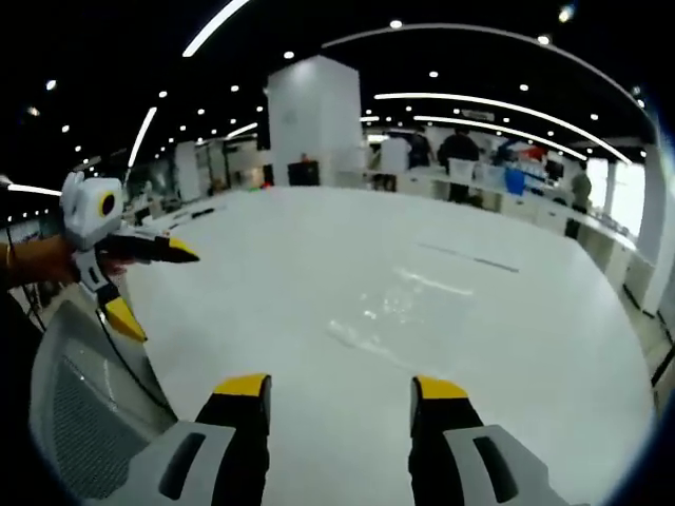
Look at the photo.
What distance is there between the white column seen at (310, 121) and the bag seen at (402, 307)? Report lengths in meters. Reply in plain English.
The Euclidean distance from the white column seen at (310, 121) to the bag seen at (402, 307) measures 2.60 metres.
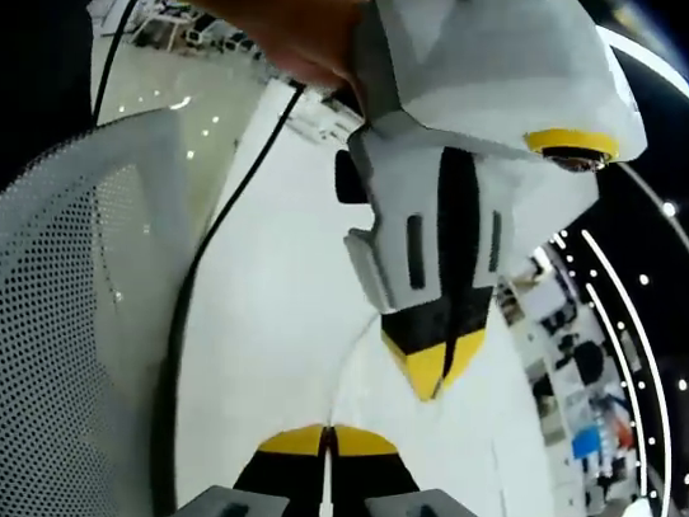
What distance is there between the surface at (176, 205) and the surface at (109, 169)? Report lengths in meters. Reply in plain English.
The Euclidean distance from the surface at (176, 205) to the surface at (109, 169) measures 0.10 metres.
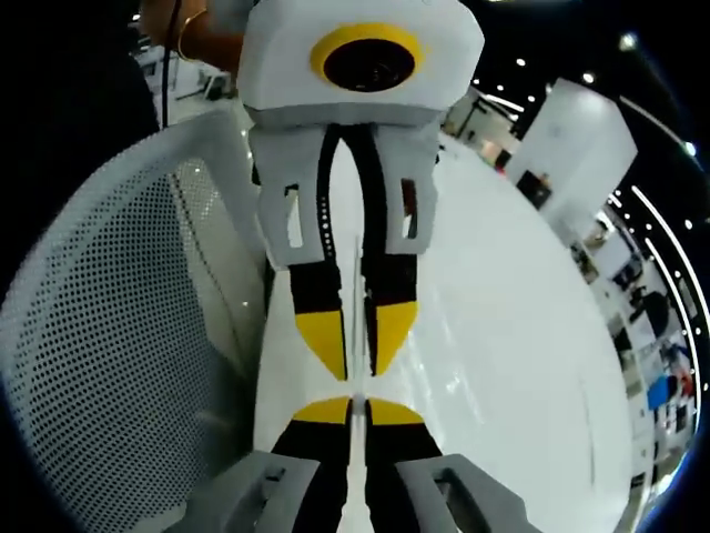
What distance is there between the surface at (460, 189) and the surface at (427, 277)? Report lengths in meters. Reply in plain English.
The Euclidean distance from the surface at (460, 189) to the surface at (427, 277) measures 0.46 metres.
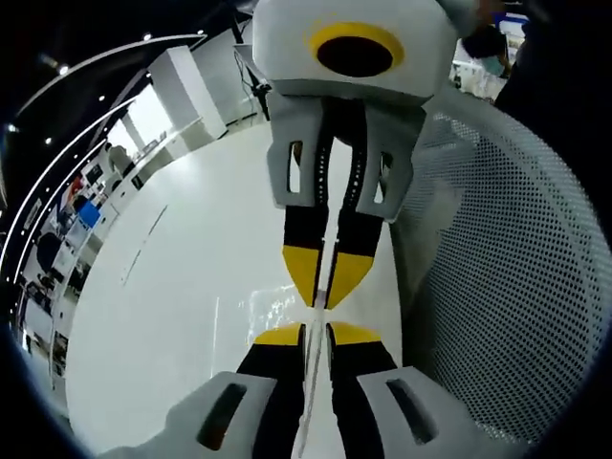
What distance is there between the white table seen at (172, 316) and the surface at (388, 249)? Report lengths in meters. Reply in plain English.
The Euclidean distance from the white table seen at (172, 316) to the surface at (388, 249) measures 0.32 metres.
